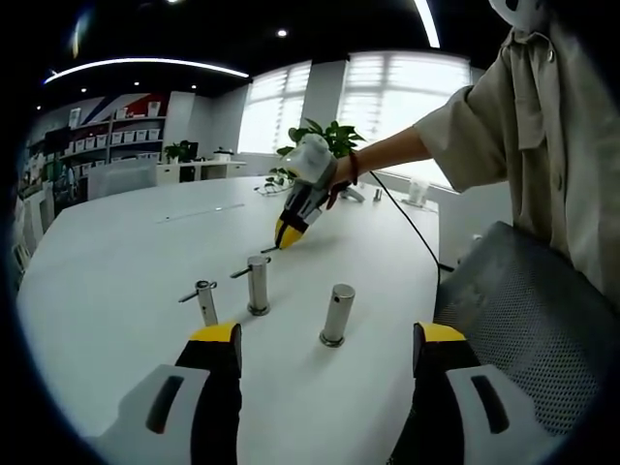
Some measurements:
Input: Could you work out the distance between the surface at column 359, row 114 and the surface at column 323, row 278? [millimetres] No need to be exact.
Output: ~2698 mm.
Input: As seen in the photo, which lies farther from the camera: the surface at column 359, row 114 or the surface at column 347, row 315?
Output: The surface at column 359, row 114.
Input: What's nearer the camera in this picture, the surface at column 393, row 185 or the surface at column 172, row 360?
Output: The surface at column 172, row 360.
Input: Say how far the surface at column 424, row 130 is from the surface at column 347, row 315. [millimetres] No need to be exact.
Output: ~304 mm.
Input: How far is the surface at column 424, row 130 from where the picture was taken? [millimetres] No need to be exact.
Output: ~276 mm.
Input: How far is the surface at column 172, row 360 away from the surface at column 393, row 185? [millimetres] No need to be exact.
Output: ~2493 mm.
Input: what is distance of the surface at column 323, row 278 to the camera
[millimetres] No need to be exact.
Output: ~300 mm.
